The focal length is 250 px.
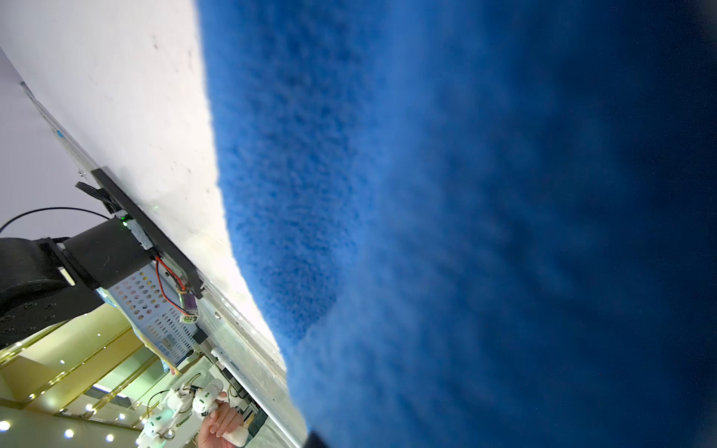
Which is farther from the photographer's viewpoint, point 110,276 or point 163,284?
point 163,284

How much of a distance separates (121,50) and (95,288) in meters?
0.29

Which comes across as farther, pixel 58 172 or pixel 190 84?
pixel 58 172

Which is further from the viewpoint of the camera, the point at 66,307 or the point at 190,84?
the point at 66,307

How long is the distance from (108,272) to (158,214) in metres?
0.13

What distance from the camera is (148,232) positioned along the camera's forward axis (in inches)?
11.22

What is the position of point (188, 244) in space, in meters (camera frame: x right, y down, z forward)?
(-0.143, 0.018, 0.216)

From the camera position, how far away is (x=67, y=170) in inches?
18.29

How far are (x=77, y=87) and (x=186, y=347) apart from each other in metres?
0.69

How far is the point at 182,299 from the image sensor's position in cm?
32.5

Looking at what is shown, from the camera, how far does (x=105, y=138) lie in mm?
202

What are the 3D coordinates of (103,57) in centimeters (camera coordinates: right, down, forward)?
(-11.4, -6.9, 11.3)

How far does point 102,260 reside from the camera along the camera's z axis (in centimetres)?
27.7

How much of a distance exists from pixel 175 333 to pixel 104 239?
1.418 feet

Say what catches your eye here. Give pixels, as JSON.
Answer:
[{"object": "blue cloth", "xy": [465, 193]}]

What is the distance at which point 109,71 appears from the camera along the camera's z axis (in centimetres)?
11.8

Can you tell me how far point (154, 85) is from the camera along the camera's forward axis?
9.8 centimetres

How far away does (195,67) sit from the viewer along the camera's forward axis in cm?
7.7
